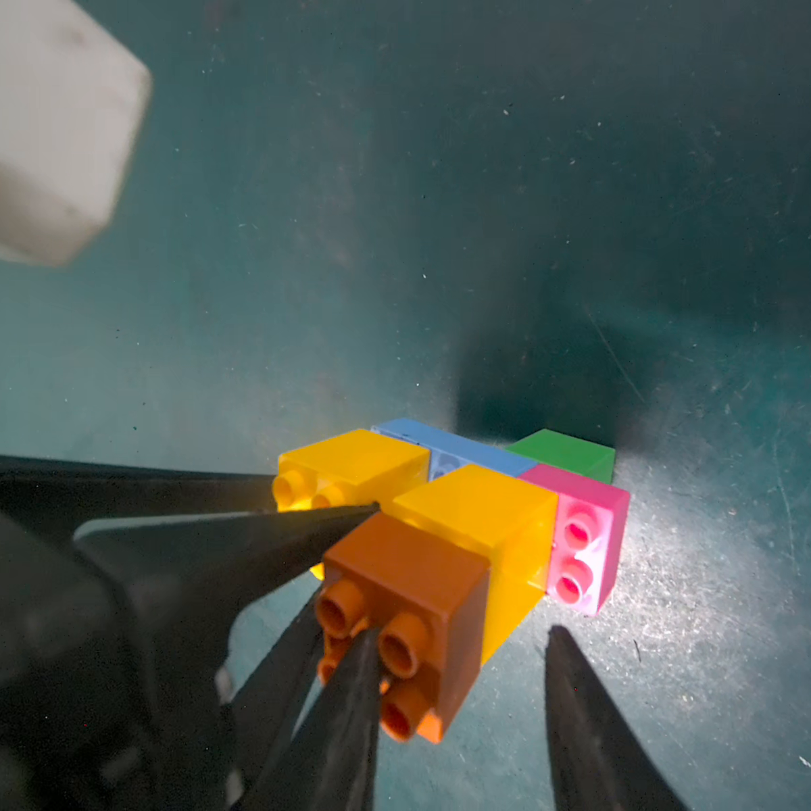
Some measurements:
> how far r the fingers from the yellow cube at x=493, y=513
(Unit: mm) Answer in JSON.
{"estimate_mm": 33}
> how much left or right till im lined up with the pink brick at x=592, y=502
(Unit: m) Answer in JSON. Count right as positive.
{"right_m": 0.040}
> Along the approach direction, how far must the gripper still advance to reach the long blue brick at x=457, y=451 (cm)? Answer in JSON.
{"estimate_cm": 7.1}
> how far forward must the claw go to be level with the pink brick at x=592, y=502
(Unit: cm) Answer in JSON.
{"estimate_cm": 4.1}
